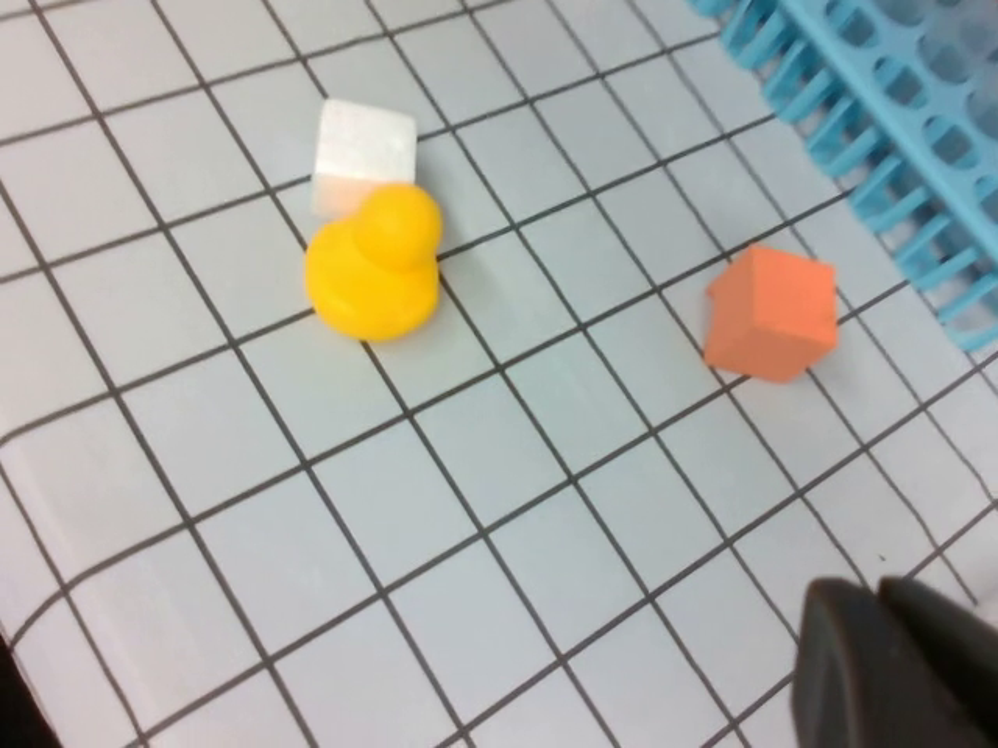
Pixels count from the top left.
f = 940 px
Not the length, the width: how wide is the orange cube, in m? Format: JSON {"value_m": 0.051}
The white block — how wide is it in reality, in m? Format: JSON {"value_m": 0.034}
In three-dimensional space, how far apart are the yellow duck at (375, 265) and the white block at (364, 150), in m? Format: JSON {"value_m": 0.044}
